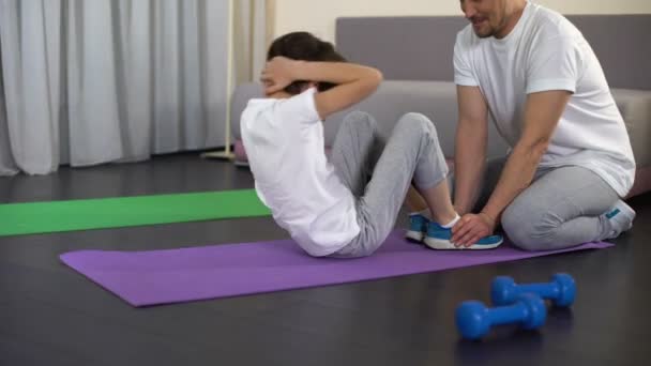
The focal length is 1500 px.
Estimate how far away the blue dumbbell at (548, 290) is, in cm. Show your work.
Edge pixels: (490, 290), (576, 290)
Physical span ≈ 20.7 cm
Apparent span = 576 − 490 = 86 px
Depth = focal length × physical span ÷ apparent span = 1500 × 20.7 ÷ 86 = 361.0 cm
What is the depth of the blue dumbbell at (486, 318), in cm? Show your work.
Edge pixels: (455, 322), (546, 312)
Physical span ≈ 20.8 cm
Apparent span = √((546 − 455)² + (322 − 312)²) = 92 px
Depth = focal length × physical span ÷ apparent span = 1500 × 20.8 ÷ 92 = 339.1 cm
